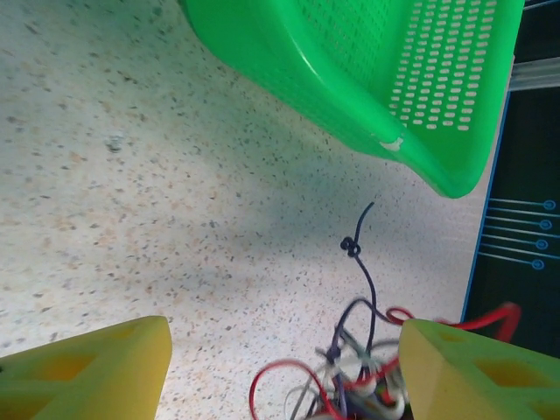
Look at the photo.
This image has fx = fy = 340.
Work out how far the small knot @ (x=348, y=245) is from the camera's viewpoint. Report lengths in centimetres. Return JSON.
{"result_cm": 32.0}
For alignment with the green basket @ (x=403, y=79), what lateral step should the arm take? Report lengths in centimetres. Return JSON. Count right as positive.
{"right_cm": 10.5}
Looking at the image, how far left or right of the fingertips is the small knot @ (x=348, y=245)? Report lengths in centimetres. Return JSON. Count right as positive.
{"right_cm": 5.9}
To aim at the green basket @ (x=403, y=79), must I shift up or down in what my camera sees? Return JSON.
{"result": "up"}
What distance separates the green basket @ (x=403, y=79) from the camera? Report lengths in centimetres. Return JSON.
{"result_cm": 30.4}
